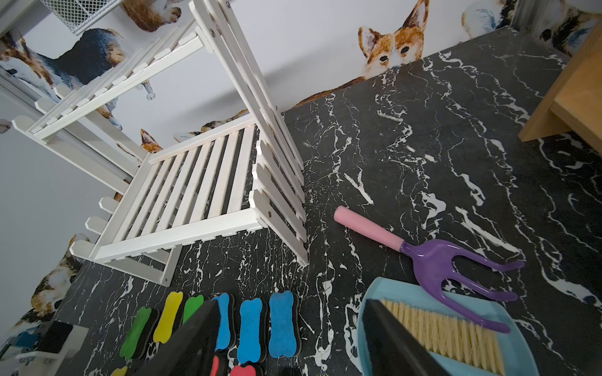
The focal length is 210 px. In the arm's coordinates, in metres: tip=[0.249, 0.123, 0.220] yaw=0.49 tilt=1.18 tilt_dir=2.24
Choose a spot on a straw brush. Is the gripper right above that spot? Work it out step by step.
Straw brush: at (442, 331)
Spot straight below the gripper: (369, 351)
Offset right in the image: about 0.080 m
Offset up in the image: about 0.014 m
Image right, in the arm's axes = (cos(yaw), sin(yaw)) = (cos(0.49), sin(0.49)) = (0.882, 0.471)
Image up, in the arm's axes = (-sin(yaw), cos(yaw)) = (-0.471, 0.882)
Move = offset right * image right + offset up * image up = 0.080 * (0.882, 0.471) + 0.014 * (-0.471, 0.882) = (0.064, 0.050) m
Goal = tip + move = (0.249, 0.123) + (0.064, 0.050) = (0.313, 0.173) m
Length of the move = sqrt(0.064^2 + 0.050^2) = 0.081 m
Lined up (within 0.02 m)? 0.081 >= 0.02, so no
